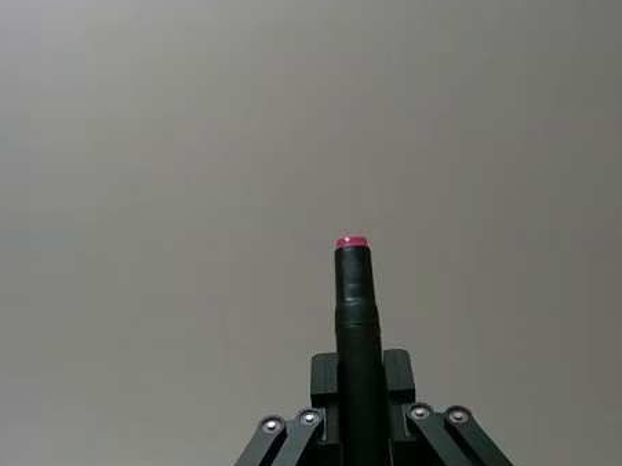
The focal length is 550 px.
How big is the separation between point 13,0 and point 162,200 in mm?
250

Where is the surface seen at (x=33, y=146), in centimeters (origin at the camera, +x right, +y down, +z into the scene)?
(-27.4, -8.6, 55.1)

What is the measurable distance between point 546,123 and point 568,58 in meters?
0.04

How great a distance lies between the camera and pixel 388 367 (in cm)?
15.1

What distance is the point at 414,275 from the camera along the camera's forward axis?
39.6cm

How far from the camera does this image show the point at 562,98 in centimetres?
33.0

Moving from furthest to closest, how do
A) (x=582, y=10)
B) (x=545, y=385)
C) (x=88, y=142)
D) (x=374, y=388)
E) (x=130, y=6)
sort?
1. (x=88, y=142)
2. (x=130, y=6)
3. (x=545, y=385)
4. (x=582, y=10)
5. (x=374, y=388)

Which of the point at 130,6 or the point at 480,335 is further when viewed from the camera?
the point at 130,6

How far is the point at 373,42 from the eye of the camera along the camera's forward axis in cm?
38.2

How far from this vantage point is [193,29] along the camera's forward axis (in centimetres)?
44.8

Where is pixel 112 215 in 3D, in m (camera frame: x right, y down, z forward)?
(-0.185, -0.017, 0.521)

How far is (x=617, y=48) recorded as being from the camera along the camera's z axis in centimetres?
31.1

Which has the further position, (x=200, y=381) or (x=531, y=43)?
(x=200, y=381)

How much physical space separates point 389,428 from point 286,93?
1.059 feet

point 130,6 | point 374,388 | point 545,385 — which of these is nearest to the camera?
point 374,388

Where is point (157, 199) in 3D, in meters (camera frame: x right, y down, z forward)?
(-0.136, -0.031, 0.495)

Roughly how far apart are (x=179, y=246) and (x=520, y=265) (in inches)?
11.41

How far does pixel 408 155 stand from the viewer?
38.4 cm

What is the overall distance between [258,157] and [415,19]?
0.16 meters

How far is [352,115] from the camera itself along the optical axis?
1.307ft

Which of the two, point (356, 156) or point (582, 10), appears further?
point (356, 156)

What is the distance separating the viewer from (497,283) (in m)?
0.37
